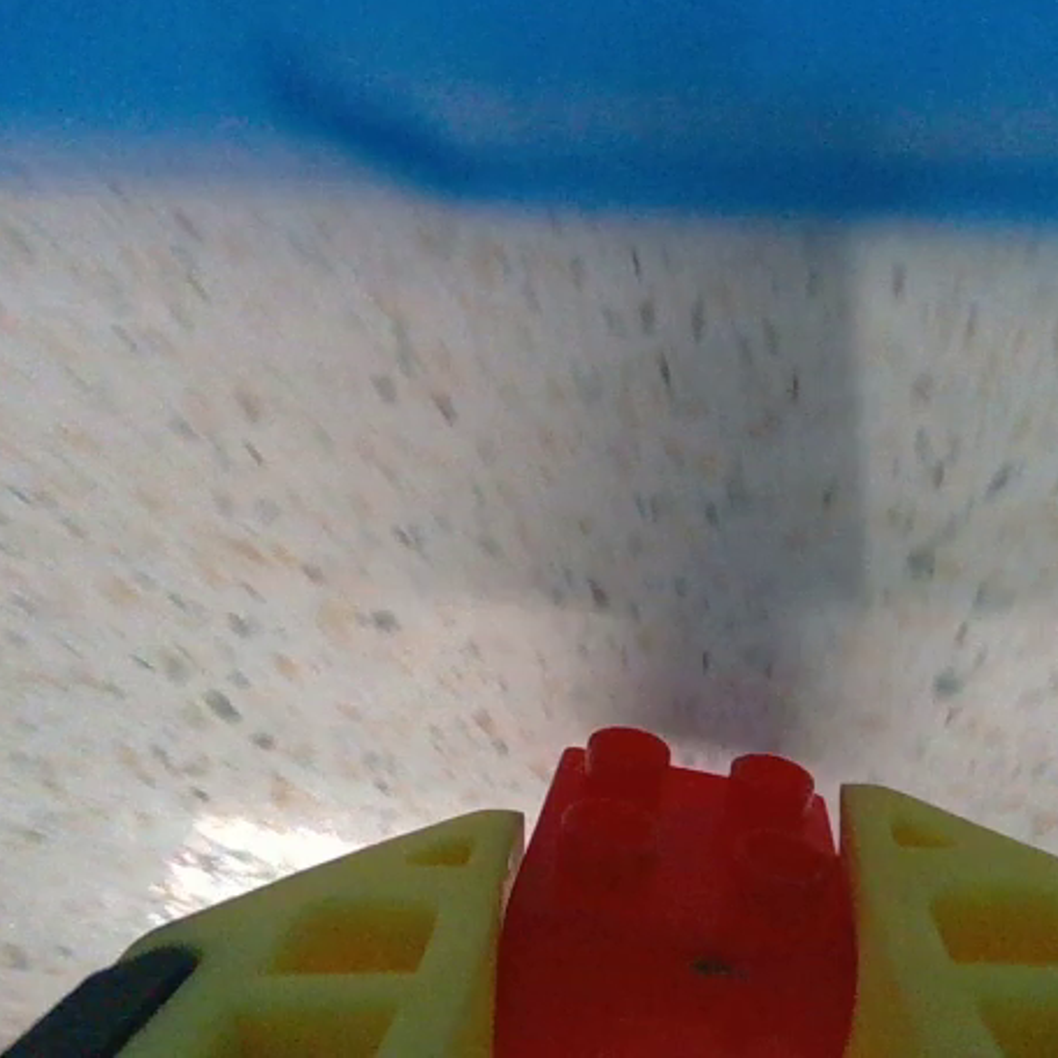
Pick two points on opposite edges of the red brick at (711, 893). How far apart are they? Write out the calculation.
Actual size ≈ 2.7 cm
Edges: (513, 893), (850, 893)
Apparent size = 850 − 513 = 337 px
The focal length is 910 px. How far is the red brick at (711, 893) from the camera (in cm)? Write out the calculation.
Distance from the camera = focal length × actual size / apparent size = 910 × 2.7 / 337 = 7.3 cm
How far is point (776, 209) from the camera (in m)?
0.113
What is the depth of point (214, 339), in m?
0.121
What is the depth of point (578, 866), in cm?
7.0
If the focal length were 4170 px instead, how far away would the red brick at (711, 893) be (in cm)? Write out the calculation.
Distance from the camera = focal length × actual size / apparent size = 4170 × 2.7 / 337 = 33.4 cm
